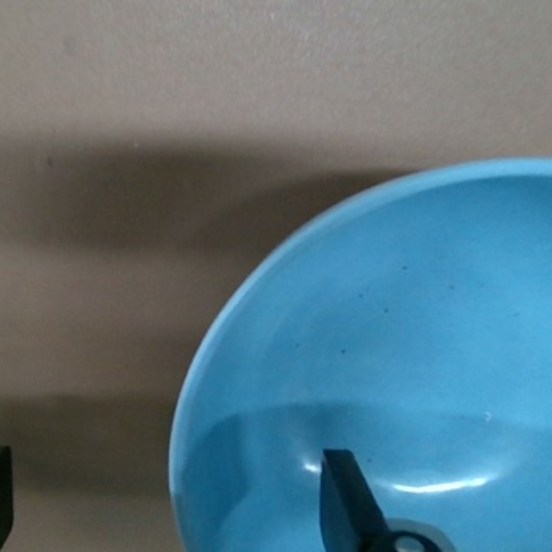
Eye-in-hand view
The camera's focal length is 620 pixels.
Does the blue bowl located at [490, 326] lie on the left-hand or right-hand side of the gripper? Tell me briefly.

Compared with the jaws, the blue bowl located at [490, 326] is off to the right.

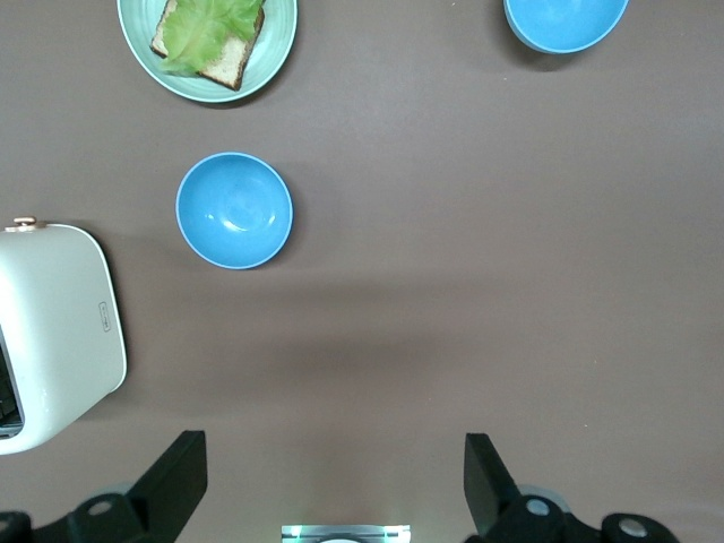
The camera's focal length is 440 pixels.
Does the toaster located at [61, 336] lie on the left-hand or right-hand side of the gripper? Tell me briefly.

Compared with the jaws, the toaster located at [61, 336] is off to the left.

